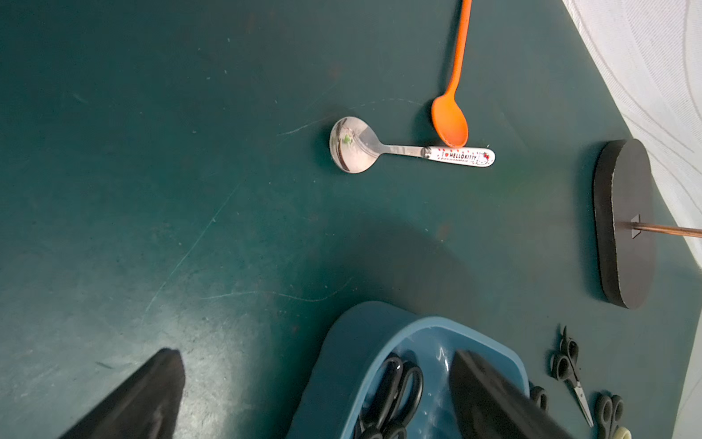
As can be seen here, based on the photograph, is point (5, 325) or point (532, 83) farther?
point (532, 83)

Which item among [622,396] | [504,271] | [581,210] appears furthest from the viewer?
[622,396]

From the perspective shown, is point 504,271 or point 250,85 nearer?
point 250,85

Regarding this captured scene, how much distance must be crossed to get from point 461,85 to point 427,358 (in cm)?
22.5

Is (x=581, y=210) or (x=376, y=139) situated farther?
(x=581, y=210)

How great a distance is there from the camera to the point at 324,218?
0.691 feet

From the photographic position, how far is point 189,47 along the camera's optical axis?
155 millimetres

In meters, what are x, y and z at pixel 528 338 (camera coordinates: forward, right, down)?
(0.361, 0.191, 0.121)

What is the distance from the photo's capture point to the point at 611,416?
46.7 cm

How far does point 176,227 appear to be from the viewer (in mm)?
160

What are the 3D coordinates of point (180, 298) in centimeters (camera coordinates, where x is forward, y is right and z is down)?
(16.5, -9.9, 4.3)

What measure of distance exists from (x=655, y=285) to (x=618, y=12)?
0.410m

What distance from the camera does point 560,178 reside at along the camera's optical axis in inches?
14.68

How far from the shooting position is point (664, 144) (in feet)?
1.600

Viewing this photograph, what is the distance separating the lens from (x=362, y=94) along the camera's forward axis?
0.718ft

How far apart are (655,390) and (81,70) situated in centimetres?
83.9

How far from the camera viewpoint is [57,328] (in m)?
0.135

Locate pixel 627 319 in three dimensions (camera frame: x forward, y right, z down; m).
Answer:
(0.496, 0.400, 0.135)

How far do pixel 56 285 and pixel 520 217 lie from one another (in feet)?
1.251

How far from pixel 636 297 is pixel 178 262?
22.18 inches

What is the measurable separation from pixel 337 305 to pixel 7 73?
0.217 m

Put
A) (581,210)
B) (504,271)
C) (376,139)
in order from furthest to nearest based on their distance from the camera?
(581,210)
(504,271)
(376,139)

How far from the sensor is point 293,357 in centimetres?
20.7
